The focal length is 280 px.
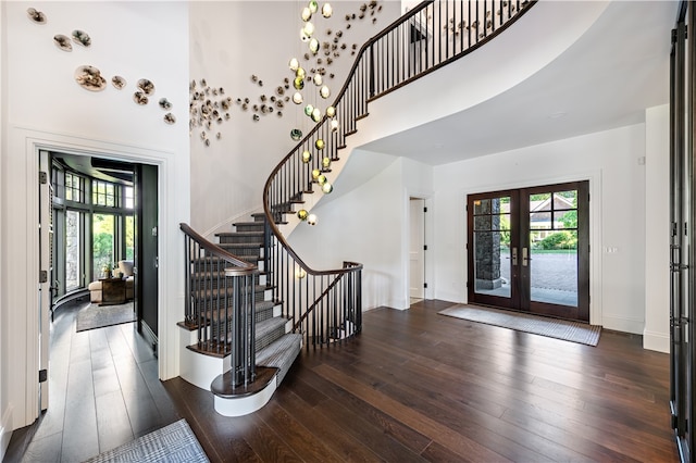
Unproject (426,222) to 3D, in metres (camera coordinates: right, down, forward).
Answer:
(1.67, -0.20, 5.98)

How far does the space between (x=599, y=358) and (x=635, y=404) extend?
945 millimetres

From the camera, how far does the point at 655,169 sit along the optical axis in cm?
319

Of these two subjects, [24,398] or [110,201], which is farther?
[110,201]

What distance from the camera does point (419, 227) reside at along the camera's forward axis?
20.0ft

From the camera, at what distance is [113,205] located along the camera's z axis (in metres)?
7.50

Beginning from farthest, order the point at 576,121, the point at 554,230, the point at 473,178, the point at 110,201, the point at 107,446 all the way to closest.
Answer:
the point at 110,201
the point at 473,178
the point at 554,230
the point at 576,121
the point at 107,446

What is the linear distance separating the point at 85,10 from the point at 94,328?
422 cm

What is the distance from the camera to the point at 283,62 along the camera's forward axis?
5.93 metres

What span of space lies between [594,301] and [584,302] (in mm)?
136

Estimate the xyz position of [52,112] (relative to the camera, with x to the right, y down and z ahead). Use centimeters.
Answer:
(-233, -94, 223)

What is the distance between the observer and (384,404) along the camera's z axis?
2.27m

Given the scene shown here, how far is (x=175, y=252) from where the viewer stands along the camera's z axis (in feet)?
9.19

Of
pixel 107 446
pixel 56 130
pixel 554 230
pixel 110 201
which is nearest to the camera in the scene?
pixel 107 446

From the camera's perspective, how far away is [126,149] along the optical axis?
8.34ft

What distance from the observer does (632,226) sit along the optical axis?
3.84 m

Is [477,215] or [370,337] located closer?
[370,337]

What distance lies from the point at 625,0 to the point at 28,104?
4220 mm

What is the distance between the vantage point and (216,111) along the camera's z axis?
16.4ft

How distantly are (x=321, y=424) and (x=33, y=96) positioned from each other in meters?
3.29

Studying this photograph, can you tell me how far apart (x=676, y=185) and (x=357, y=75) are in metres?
4.34

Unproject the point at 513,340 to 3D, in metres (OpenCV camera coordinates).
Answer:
(2.11, 1.39, 3.59)

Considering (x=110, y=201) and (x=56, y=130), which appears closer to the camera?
(x=56, y=130)
